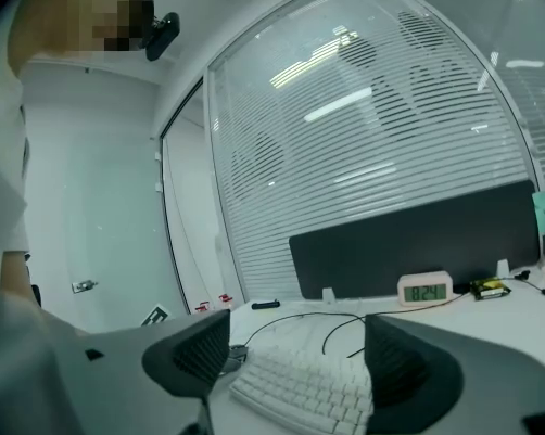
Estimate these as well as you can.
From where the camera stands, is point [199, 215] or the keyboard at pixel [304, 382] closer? Closer: the keyboard at pixel [304, 382]
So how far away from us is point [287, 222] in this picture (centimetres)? 63 cm, roughly.
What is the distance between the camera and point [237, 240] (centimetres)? I'd estimate 80 cm.
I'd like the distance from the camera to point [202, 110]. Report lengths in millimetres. Looks like 2391 mm.
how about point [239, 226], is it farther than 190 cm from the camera No
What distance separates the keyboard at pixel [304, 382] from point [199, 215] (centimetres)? 204 cm or so.
